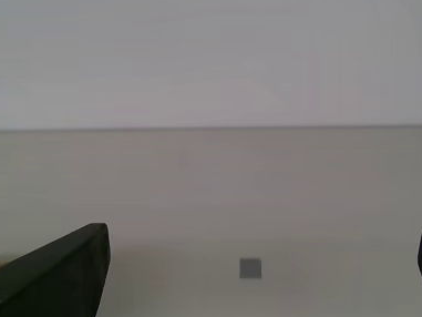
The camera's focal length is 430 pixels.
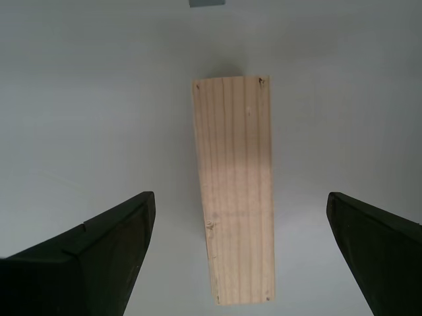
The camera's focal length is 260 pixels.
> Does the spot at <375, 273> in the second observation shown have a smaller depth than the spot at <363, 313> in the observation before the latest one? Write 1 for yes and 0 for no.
1
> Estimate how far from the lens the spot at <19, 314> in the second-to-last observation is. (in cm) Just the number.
7
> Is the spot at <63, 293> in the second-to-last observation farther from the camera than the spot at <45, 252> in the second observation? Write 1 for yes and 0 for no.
1
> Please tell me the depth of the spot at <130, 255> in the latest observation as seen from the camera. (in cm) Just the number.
8
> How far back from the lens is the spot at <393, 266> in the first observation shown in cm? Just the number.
47
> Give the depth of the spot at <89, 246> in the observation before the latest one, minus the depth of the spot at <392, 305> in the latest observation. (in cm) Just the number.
2
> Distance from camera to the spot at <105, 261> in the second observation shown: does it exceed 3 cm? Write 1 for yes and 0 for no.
1
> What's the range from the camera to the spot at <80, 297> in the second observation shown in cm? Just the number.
6
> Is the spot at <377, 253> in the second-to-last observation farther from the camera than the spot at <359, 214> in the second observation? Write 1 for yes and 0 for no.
1
